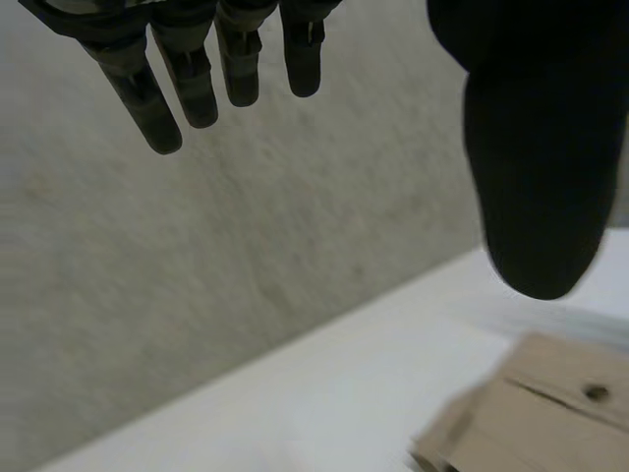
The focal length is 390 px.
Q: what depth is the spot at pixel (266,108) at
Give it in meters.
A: Close to 0.705 meters.
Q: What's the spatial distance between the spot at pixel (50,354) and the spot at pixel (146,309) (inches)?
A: Somewhere around 5.9 inches.
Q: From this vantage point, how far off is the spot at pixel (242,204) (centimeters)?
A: The depth is 69.4 centimeters.
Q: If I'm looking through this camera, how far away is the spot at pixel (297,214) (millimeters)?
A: About 737 millimeters from the camera.
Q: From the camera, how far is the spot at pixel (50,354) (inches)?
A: Somewhere near 23.1 inches.
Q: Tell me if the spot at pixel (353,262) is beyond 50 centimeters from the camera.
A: yes
